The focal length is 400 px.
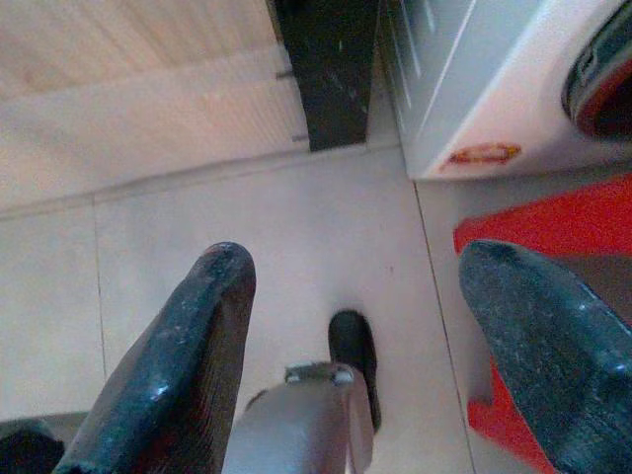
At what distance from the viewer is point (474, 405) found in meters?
0.592

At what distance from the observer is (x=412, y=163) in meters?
0.619

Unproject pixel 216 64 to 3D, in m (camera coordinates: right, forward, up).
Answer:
(-0.103, 0.413, 0.173)

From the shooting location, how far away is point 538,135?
0.432 m

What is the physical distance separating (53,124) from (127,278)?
0.316 m

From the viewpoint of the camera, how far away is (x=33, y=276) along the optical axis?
0.722m

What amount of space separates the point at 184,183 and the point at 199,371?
692 mm

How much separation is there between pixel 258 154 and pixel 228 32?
12.08 inches

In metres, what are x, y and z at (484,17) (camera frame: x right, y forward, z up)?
(0.127, 0.295, 0.160)

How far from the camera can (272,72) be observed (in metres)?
0.443

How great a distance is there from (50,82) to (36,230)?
451 millimetres

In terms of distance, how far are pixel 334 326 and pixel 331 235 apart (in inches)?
5.93

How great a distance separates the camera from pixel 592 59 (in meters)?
0.267

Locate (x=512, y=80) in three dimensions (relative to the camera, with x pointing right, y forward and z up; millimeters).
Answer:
(149, 298, 113)

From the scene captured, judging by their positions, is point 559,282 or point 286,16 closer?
point 559,282

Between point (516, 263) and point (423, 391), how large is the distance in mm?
621

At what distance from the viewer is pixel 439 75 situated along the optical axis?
1.362 feet

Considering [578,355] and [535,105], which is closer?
[578,355]

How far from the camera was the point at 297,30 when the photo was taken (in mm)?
383

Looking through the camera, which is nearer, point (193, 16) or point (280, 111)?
point (193, 16)

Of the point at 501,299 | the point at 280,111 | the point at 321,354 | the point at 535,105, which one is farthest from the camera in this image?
the point at 321,354

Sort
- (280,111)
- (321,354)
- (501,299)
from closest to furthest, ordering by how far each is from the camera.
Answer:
(501,299)
(280,111)
(321,354)

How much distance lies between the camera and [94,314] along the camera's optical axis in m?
0.699
